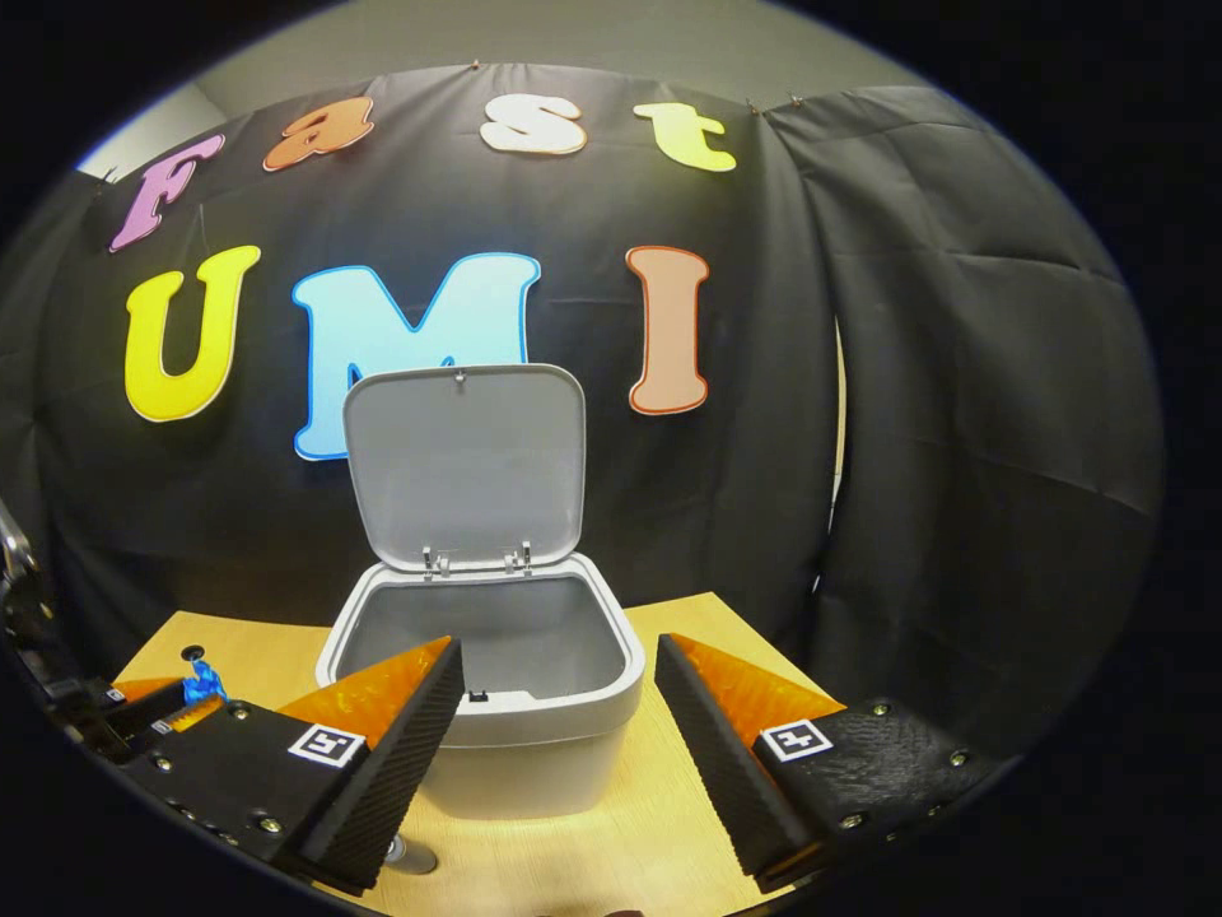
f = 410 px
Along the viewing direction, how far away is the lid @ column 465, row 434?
Approximately 297mm
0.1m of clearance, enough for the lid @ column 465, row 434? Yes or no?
No
